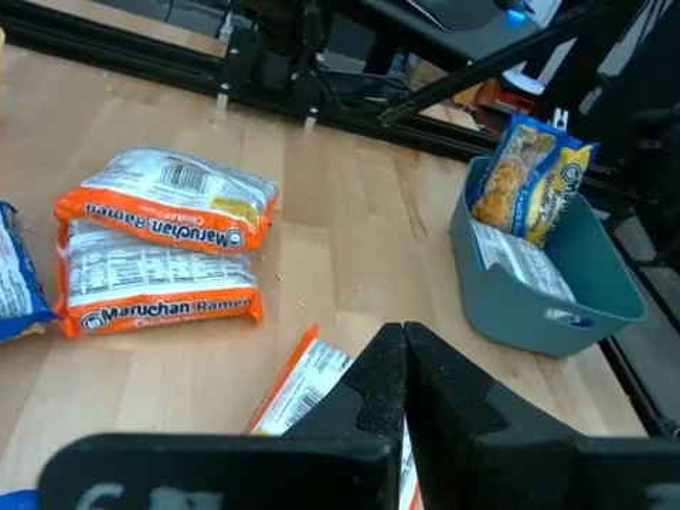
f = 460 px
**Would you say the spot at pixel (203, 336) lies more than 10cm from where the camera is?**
yes

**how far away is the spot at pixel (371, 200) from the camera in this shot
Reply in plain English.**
51.3cm, roughly.

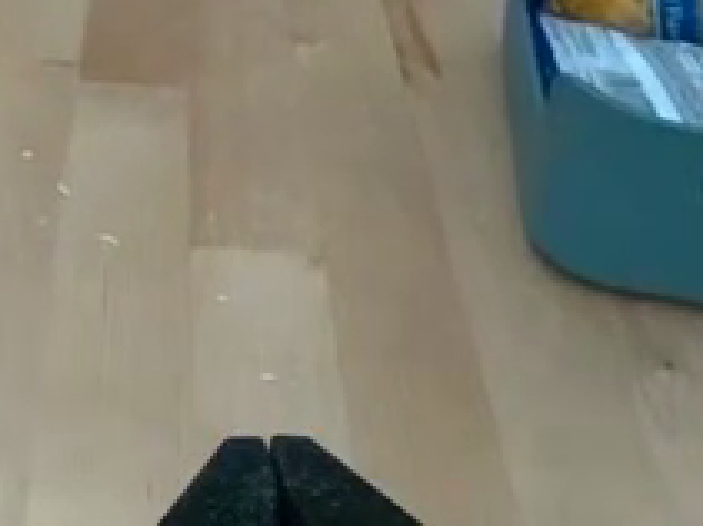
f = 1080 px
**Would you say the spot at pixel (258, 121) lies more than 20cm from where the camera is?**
yes

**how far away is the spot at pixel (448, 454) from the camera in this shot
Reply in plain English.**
33.5cm, roughly.

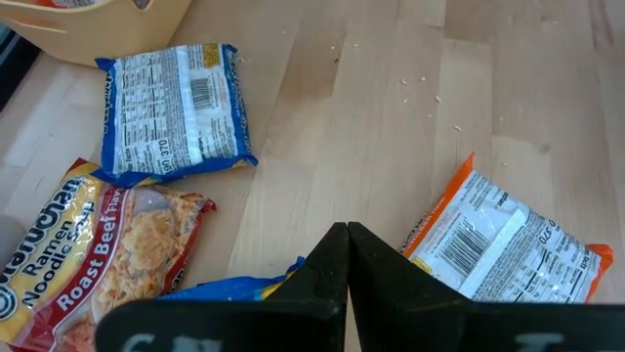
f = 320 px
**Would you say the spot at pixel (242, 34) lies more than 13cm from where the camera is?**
yes

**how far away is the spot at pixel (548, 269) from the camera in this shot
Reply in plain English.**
19.8cm, roughly.

